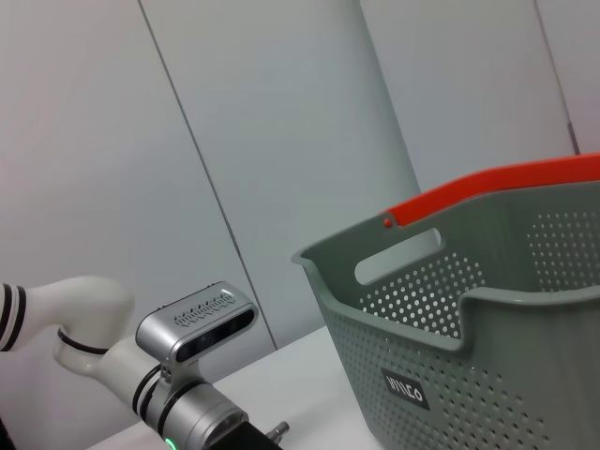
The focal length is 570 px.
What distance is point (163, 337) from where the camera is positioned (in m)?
0.469

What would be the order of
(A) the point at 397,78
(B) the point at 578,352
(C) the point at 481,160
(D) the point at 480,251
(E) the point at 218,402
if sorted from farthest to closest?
1. (A) the point at 397,78
2. (C) the point at 481,160
3. (D) the point at 480,251
4. (E) the point at 218,402
5. (B) the point at 578,352

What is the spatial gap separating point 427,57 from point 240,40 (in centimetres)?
29.6

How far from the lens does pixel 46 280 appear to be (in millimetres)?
821

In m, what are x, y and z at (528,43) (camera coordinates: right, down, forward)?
(0.233, -0.192, 0.600)

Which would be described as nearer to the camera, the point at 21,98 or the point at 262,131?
the point at 21,98

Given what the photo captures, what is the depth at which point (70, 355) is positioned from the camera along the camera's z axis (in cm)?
57.4

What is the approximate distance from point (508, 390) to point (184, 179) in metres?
0.663

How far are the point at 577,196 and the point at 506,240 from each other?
0.107m

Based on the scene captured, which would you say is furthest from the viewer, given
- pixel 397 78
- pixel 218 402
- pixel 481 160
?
pixel 397 78

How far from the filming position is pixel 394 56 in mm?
866

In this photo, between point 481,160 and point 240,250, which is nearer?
point 481,160

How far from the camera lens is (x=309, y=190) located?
94.6 centimetres

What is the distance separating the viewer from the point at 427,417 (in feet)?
1.321

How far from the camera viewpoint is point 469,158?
0.789 meters

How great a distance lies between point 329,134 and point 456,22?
0.998ft

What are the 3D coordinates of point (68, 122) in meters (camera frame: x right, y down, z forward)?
(-0.338, -0.150, 0.819)

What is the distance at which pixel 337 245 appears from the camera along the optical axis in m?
0.585

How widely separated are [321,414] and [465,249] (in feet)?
0.813

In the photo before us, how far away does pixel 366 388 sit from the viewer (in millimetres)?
503

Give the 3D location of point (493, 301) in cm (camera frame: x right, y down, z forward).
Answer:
(9.0, 3.6, 27.3)

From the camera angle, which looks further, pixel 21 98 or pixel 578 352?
pixel 21 98

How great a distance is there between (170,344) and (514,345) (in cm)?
28.1
